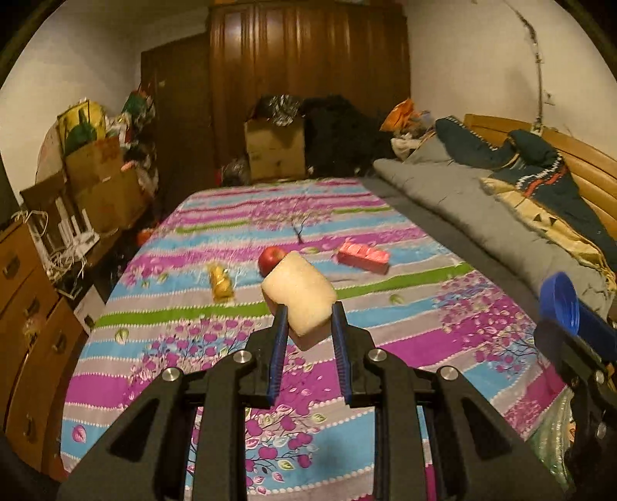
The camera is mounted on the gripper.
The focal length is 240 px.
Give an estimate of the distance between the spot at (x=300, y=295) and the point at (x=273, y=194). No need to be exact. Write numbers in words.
One hundred five centimetres.

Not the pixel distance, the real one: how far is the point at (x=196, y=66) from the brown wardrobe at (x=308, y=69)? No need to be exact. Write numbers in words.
One hundred twenty-three centimetres.

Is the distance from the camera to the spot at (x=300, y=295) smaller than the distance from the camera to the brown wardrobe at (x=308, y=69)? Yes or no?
Yes.

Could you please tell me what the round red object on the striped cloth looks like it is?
A red apple

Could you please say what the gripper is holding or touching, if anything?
The gripper appears to be holding a pale beige, faceted object between its black fingers.

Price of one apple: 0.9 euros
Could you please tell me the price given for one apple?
The price given for one apple is 0.9 euros.

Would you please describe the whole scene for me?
This is a cluttered room with a table in the middle, covered by a colourful striped and floral cloth with a few small items on it. A bed with rumpled bedding is on the right, and wooden drawers and piled boxes are on the left. A large brown wooden wardrobe stands against the back wall.

